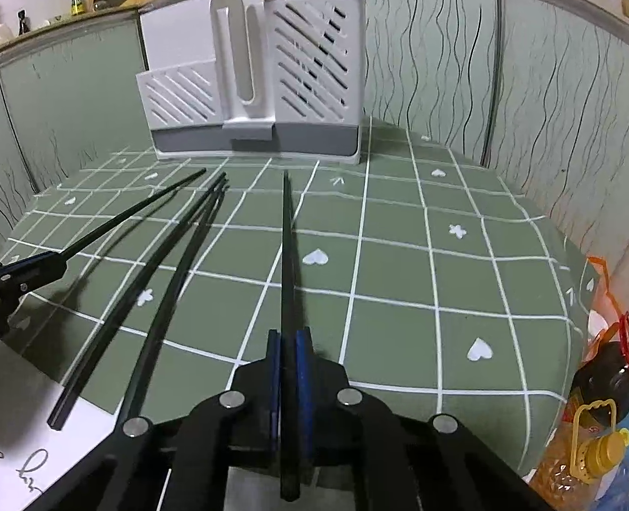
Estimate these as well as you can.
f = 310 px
- i need the depth for the spot at pixel (x=421, y=401)
- 121 mm, roughly.
- Distance of the spot at pixel (x=266, y=66) from camera < 540 mm?
- Yes.
- Tell me how far into the scene the spot at pixel (x=134, y=389) sits, measured from the camera.
- 121 mm from the camera.
- What is the depth value of the spot at pixel (x=358, y=282)?
- I'd say 175 mm.
- From where the camera is, is the spot at pixel (x=142, y=284) the more distant one compared to the spot at pixel (x=172, y=98)?
- No.
- Taking 340 mm as the threshold, is the spot at pixel (x=154, y=272) beyond it from the camera?
- No.
- dist the spot at pixel (x=134, y=389) to the spot at pixel (x=154, y=272)?
- approx 83 mm
